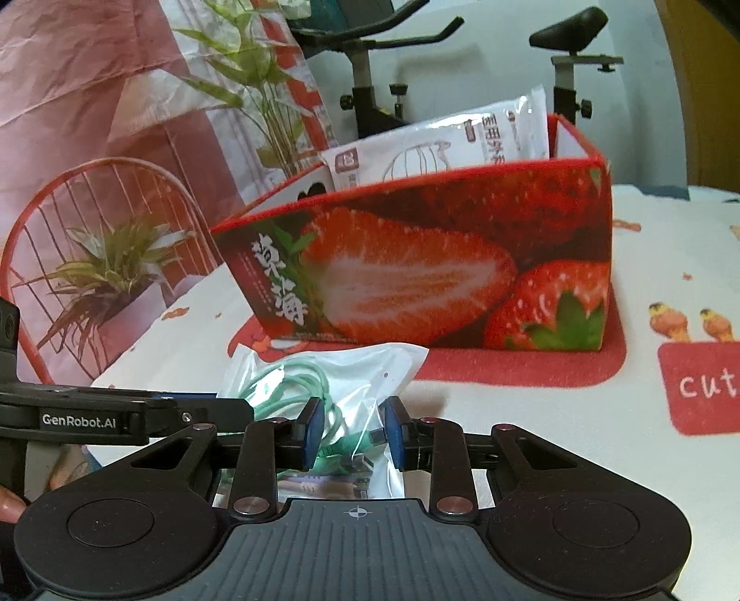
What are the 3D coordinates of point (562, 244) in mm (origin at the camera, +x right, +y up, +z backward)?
(111, 42, -158)

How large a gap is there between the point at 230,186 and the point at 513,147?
0.548 meters

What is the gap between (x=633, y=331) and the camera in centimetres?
18.5

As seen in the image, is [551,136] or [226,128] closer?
[551,136]

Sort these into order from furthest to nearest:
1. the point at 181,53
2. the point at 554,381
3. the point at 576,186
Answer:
the point at 181,53, the point at 554,381, the point at 576,186

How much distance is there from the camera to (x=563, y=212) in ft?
0.483

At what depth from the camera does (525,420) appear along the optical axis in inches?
6.87

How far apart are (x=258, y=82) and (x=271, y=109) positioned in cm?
7.9

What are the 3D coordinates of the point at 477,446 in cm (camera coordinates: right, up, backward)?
(3.5, -3.6, -9.1)

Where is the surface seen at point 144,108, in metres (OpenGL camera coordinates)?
(-0.376, 0.380, -0.440)

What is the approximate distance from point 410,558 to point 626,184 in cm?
130.6

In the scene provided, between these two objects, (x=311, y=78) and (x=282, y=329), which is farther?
(x=311, y=78)

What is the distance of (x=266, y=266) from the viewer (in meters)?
0.272

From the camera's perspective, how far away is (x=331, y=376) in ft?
0.637

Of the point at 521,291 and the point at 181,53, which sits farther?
the point at 181,53

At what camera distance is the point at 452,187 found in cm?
16.7

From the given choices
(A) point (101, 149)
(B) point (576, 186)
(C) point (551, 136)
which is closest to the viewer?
(B) point (576, 186)

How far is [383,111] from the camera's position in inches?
34.35

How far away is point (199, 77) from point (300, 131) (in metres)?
0.308

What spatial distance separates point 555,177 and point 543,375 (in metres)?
0.120

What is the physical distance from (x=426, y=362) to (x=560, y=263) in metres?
0.117

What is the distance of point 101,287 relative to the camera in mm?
433

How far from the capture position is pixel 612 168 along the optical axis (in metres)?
0.831
